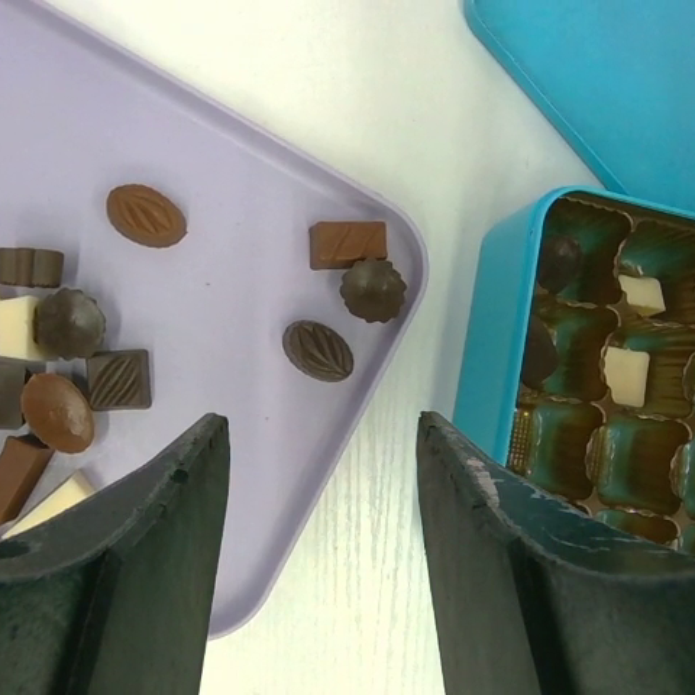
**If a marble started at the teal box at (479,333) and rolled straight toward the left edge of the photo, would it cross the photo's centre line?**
Yes

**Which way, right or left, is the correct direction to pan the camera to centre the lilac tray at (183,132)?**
Left

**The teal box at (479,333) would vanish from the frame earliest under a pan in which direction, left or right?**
Left

